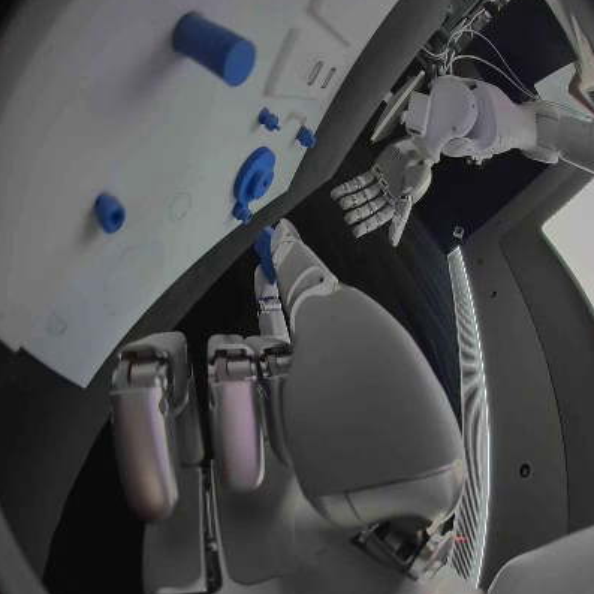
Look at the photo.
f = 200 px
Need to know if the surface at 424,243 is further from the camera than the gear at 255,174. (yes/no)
Yes.

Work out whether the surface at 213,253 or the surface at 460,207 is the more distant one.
The surface at 460,207.

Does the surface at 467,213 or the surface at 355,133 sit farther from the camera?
The surface at 467,213.

